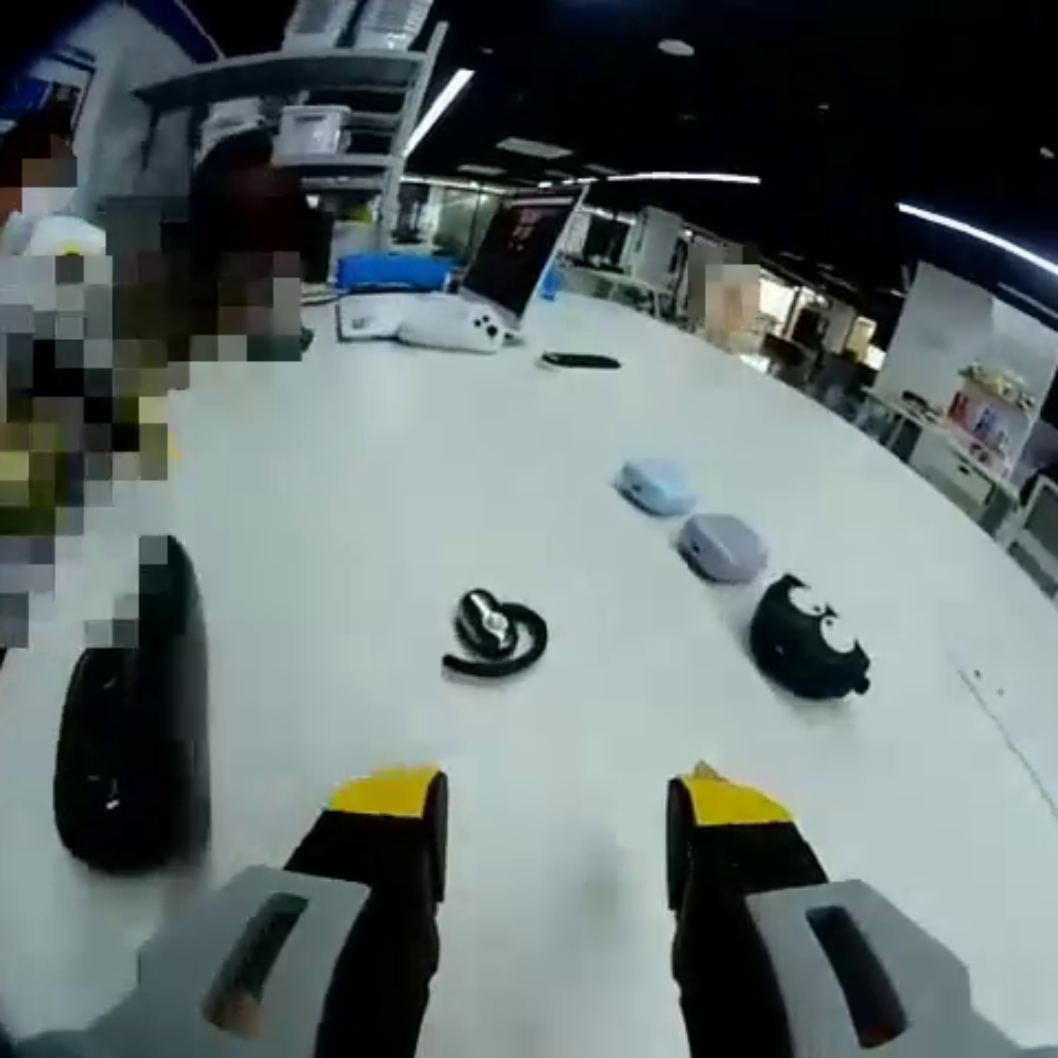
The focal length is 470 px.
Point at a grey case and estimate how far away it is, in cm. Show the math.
Location: (719, 545)
Edge pixels: (690, 517), (754, 581)
Span in the image = sqrt((754 - 690)^2 + (581 - 517)^2) = 91 px
Physical span: about 5.5 cm
Depth = focal length * physical span / span in the image = 470 * 5.5 / 91 = 28.4 cm
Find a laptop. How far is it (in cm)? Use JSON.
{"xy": [527, 243], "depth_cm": 58.1}
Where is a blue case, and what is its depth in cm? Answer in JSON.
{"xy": [653, 488], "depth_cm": 30.2}
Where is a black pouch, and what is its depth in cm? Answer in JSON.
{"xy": [807, 635], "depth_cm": 20.0}
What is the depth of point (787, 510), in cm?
37.4
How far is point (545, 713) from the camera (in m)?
0.17
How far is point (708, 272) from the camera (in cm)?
465.9
